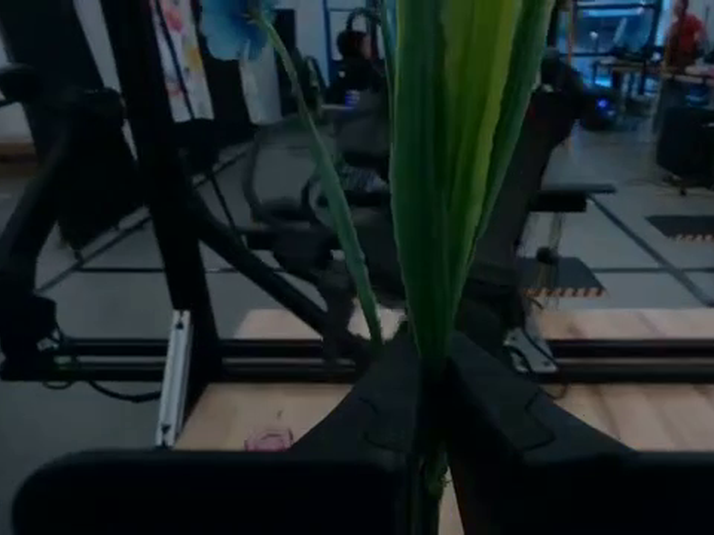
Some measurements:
Query: please estimate depth for point <643, 168>
(Unit: m) Format: JSON
Result: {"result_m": 4.16}
Query: please estimate depth for point <357, 425>
(Unit: m) Format: JSON
Result: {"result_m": 0.06}
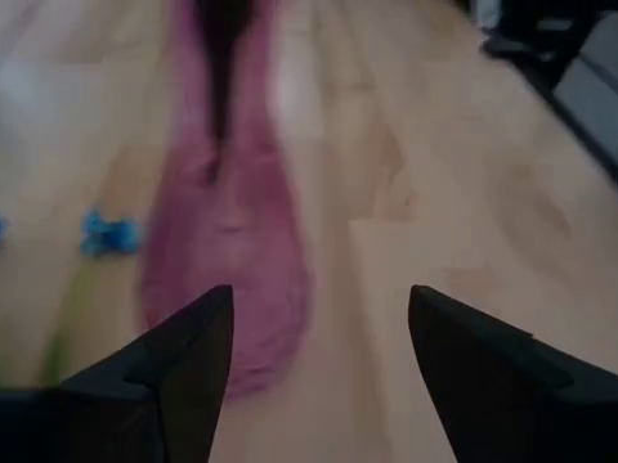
Query: please estimate depth for point <3, 374>
(Unit: m) Format: JSON
Result: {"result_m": 0.16}
Query: please estimate depth for point <509, 203>
(Unit: m) Format: JSON
Result: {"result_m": 0.27}
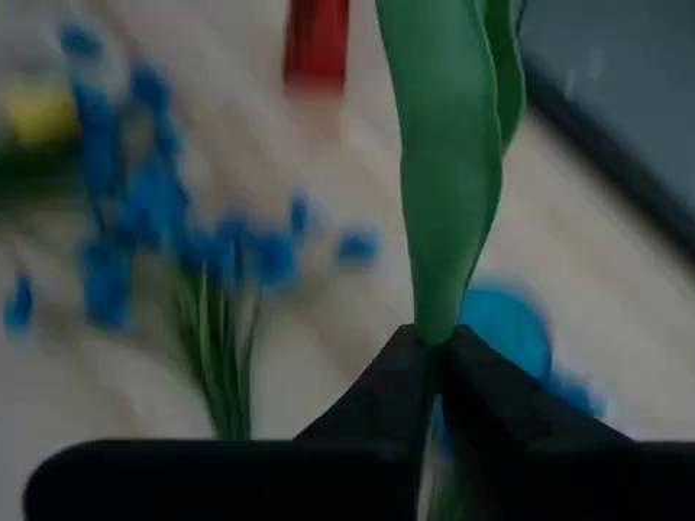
Query: please estimate depth for point <477, 462>
(Unit: m) Format: JSON
Result: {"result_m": 0.07}
Query: please estimate depth for point <162, 259>
(Unit: m) Format: JSON
Result: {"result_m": 0.32}
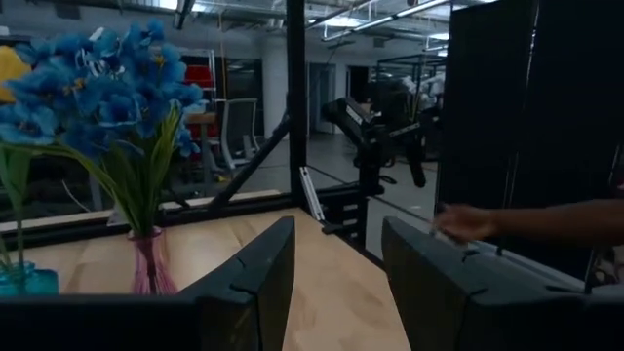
Query: please estimate depth for point <248, 146>
(Unit: m) Format: JSON
Result: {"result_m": 3.22}
Query: please estimate depth for point <78, 183>
(Unit: m) Format: JSON
Result: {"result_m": 2.68}
